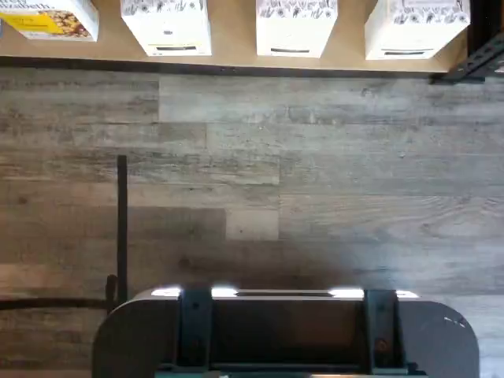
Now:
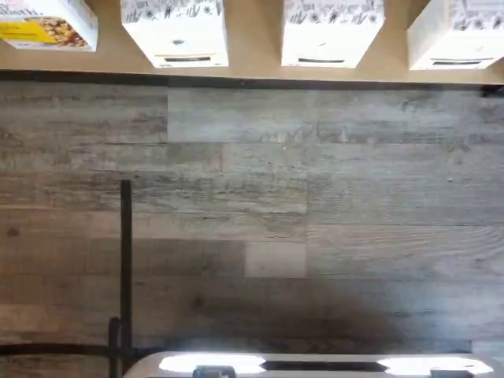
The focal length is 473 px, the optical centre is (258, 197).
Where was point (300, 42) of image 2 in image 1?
[271, 34]
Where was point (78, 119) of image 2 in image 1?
[80, 101]
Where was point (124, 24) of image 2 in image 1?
[123, 16]
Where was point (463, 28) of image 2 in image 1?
[402, 22]
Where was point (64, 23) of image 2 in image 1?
[72, 16]
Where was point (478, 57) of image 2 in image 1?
[420, 48]
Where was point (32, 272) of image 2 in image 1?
[39, 235]
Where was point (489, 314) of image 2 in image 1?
[436, 271]
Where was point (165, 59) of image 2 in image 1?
[157, 48]
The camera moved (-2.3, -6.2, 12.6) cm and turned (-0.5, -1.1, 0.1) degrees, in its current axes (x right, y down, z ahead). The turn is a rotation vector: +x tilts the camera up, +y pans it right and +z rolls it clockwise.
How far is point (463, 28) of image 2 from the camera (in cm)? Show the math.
Match in image 1: (402, 22)
Lens distortion: small
Without the rotation = (402, 22) rotated by (0.5, 1.1, -0.1) degrees = (412, 16)
Disparity in x = 412 - 463 = -51 px
Pixels from centre = 412 - 258 = 154 px
Depth = (focal length * move right - pixels from centre * move ahead) / disparity = (473 * (-2.3) - 154 * 12.6) / (-51) = (-1087.9 - 1940.4) / (-51) = -3028.3 / (-51) = 59.4 cm
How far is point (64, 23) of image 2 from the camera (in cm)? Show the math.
Match in image 1: (72, 16)
Lens distortion: small
Without the rotation = (72, 16) rotated by (0.5, 1.1, -0.1) degrees = (81, 13)
Disparity in x = 81 - 64 = 17 px
Pixels from centre = 81 - 258 = -177 px
Depth = (focal length * move right - pixels from centre * move ahead) / disparity = (473 * (-2.3) - (-177) * 12.6) / 17 = (-1087.9 - (-2230.2)) / 17 = 1142.3 / 17 = 67.2 cm
